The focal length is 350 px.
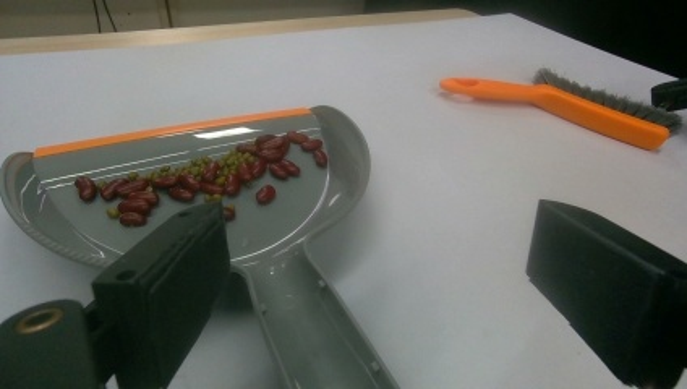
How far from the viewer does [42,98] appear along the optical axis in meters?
0.250

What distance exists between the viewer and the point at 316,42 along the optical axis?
396 mm

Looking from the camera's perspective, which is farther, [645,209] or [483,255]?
[645,209]

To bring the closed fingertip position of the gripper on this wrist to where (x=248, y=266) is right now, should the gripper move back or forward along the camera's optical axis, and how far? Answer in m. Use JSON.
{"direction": "forward", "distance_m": 0.049}

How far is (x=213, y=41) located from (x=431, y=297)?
0.333 metres

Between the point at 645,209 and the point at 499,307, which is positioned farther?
the point at 645,209

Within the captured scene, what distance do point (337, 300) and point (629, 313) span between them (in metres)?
0.104

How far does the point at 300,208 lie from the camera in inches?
7.96

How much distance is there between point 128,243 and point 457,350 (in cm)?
16.1

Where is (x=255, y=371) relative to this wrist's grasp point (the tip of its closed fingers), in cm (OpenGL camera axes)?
(-4.5, -6.3, -2.4)

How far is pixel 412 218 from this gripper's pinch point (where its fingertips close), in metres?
0.103

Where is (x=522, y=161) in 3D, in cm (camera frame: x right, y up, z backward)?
(14.0, 2.5, -27.2)

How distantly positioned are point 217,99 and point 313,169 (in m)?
0.114

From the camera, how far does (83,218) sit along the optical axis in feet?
0.571

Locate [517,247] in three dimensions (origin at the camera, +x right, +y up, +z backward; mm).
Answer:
(102, -31, -204)

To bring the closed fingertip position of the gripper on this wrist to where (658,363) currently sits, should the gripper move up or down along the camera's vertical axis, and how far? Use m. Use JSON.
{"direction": "down", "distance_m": 0.024}

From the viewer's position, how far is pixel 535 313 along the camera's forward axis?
17.3cm

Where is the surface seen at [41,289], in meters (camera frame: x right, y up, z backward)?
(-0.127, -0.040, -0.147)

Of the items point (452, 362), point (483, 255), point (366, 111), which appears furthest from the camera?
point (366, 111)

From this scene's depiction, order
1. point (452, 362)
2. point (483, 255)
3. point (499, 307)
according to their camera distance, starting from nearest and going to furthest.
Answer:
point (452, 362)
point (499, 307)
point (483, 255)

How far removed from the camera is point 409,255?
0.189m

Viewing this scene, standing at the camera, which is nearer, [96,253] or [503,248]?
[96,253]

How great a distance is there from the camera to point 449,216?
0.215 meters

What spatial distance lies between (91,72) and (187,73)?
0.073 meters

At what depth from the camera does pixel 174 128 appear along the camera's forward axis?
22.7cm

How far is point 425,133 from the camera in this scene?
28.3 cm

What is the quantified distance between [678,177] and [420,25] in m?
0.352
